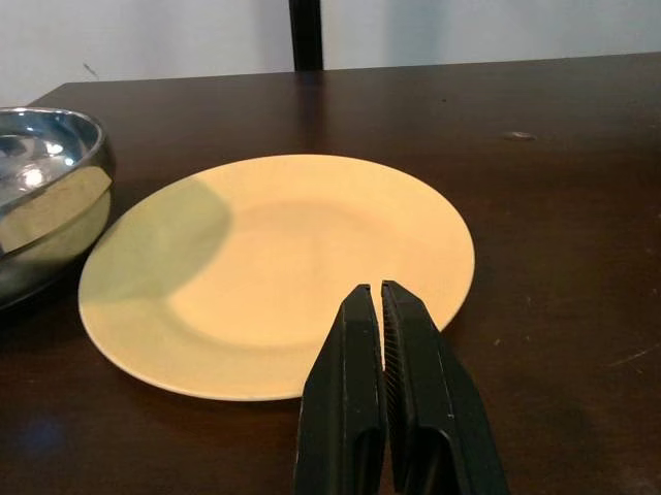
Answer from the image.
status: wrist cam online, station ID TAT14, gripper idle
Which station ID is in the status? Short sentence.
The station ID is TAT14.
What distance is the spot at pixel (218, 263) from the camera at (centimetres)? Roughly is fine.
~25 cm.
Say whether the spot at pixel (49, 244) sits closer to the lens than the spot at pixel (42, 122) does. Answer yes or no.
Yes.
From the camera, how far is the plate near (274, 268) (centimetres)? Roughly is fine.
~25 cm.
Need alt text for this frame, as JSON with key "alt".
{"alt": "Black gripper jaws in front of a pale yellow plate, with a shiny metal bowl at the left edge"}
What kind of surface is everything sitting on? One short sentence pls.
It's a dark brown tabletop with a slight sheen.
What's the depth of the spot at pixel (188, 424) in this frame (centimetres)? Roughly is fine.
~17 cm.
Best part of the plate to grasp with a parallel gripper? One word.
Rim
